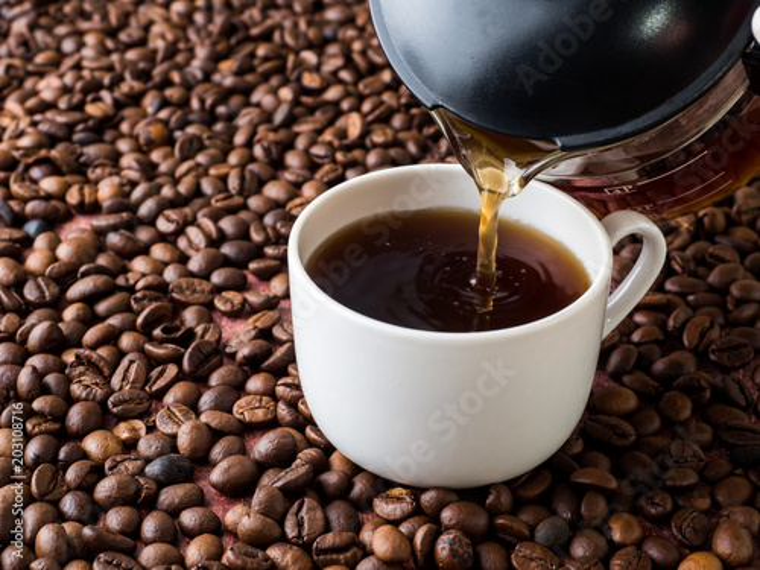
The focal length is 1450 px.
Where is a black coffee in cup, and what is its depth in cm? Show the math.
Position in the image: (446, 272)
Edges: (306, 263), (589, 281)
Apparent size = √((589 − 306)² + (281 − 263)²) = 284 px
Physical size ≈ 7.0 cm
Distance from the camera = focal length × physical size ÷ apparent size = 1450 × 7.0 ÷ 284 = 35.7 cm
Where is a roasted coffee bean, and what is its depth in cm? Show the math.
Position in the image: (610, 430)
Edges: (584, 423), (634, 440)
Apparent size = √((634 − 584)² + (440 − 423)²) = 53 px
Physical size ≈ 1.4 cm
Distance from the camera = focal length × physical size ÷ apparent size = 1450 × 1.4 ÷ 53 = 38.3 cm
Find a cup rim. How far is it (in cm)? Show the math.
Position in the image: (430, 333)
Edges: (288, 248), (607, 281)
Apparent size = √((607 − 288)² + (281 − 248)²) = 321 px
Physical size ≈ 7.4 cm
Distance from the camera = focal length × physical size ÷ apparent size = 1450 × 7.4 ÷ 321 = 33.4 cm
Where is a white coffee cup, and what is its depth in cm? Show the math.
Position in the image: (456, 371)
Edges: (304, 392), (657, 274)
Apparent size = √((657 − 304)² + (392 − 274)²) = 372 px
Physical size ≈ 8.7 cm
Distance from the camera = focal length × physical size ÷ apparent size = 1450 × 8.7 ÷ 372 = 33.9 cm
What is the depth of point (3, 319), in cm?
40.8
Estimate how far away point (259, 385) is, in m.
0.39
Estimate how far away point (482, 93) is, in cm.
30.7
